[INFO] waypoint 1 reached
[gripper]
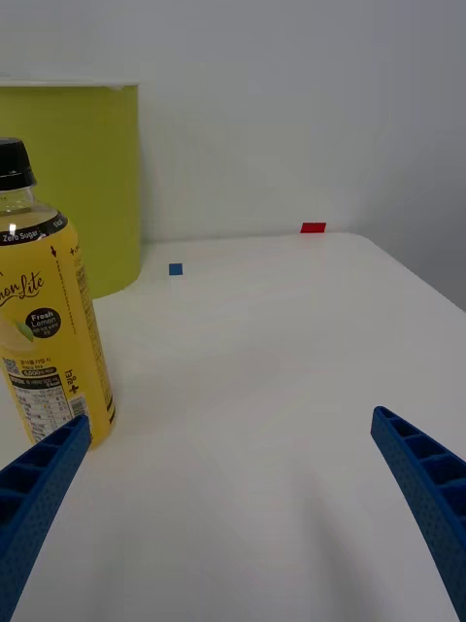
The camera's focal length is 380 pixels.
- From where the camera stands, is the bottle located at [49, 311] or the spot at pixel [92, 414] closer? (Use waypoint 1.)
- It looks like the bottle located at [49, 311] is nearer.
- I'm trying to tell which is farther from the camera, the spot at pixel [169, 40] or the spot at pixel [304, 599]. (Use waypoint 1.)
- The spot at pixel [169, 40] lies farther out.
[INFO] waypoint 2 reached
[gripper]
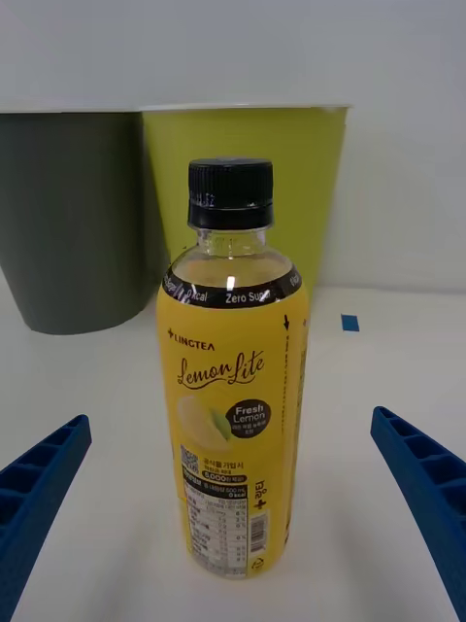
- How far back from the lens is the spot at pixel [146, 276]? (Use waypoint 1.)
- 51.9cm, roughly.
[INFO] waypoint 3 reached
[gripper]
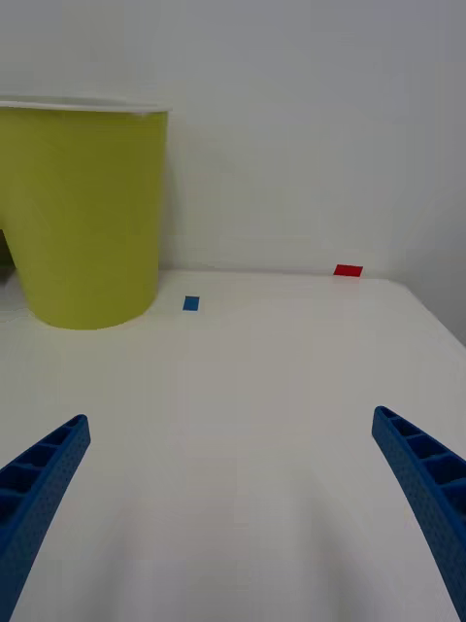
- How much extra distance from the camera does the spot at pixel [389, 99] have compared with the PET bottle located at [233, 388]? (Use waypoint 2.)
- By about 28.5cm.
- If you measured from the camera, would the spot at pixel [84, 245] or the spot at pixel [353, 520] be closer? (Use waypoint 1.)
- The spot at pixel [353, 520], it seems.
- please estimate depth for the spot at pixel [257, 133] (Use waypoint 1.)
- It's 55.4cm away.
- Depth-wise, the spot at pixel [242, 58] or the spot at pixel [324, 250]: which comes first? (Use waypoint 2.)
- The spot at pixel [242, 58] is nearer the lens.
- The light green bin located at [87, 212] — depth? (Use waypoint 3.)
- Approximately 36.2cm.
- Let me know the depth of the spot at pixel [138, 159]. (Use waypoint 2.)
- 39.6cm from the camera.
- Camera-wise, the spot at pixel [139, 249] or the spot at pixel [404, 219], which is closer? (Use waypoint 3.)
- The spot at pixel [139, 249] is closer to the camera.
